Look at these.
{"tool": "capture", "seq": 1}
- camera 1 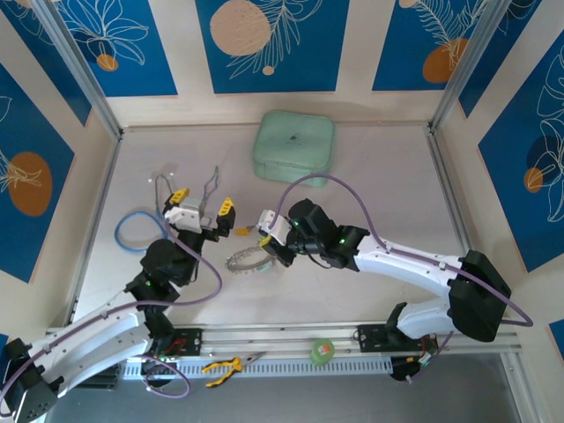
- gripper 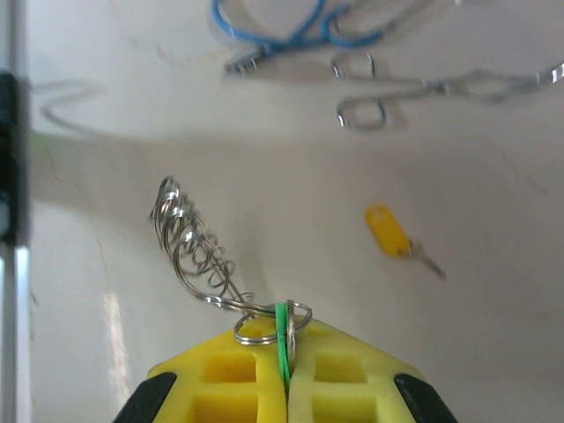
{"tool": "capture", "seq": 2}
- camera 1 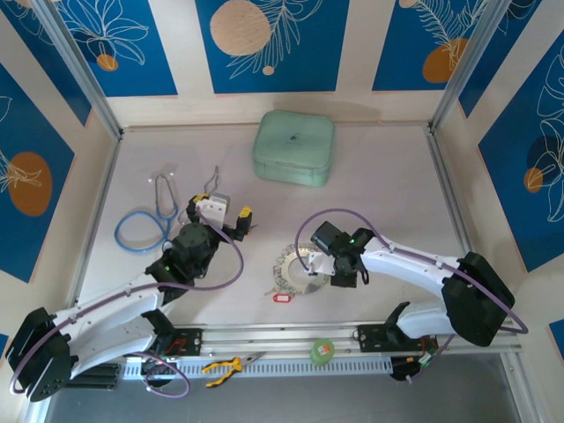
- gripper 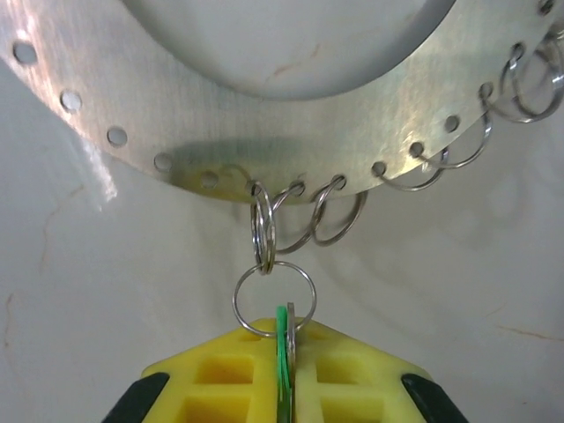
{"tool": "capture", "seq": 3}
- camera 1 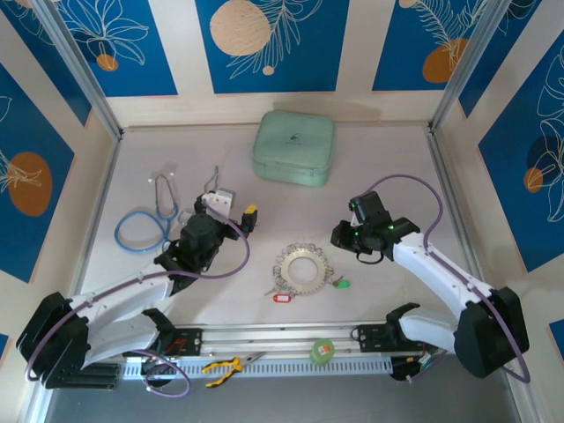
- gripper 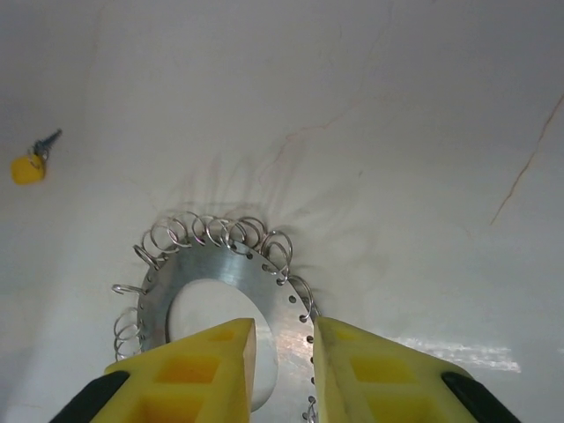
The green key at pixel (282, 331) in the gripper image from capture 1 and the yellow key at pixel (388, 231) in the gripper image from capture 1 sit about 8.3 inches from each other.
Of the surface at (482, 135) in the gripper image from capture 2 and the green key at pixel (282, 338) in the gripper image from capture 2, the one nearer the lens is the green key at pixel (282, 338) in the gripper image from capture 2.
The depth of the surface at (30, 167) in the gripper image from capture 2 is 3.4 inches.
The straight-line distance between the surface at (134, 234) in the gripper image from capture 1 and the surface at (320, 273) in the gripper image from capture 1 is 6.0 inches.
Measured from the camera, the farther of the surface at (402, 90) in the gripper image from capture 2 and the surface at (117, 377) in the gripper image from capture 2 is the surface at (117, 377) in the gripper image from capture 2.
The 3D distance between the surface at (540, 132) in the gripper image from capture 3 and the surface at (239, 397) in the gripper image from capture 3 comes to 5.8 inches.
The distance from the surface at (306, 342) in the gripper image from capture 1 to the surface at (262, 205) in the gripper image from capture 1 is 8.5 inches.
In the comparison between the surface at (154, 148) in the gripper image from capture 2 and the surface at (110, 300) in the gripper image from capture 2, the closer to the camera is the surface at (154, 148) in the gripper image from capture 2.
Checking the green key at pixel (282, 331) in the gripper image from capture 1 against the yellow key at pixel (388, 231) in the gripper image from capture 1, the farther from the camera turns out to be the yellow key.
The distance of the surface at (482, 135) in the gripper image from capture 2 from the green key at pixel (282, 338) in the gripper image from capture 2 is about 3.3 inches.
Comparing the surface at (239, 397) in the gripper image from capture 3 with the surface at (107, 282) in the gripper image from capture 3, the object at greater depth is the surface at (107, 282) in the gripper image from capture 3.
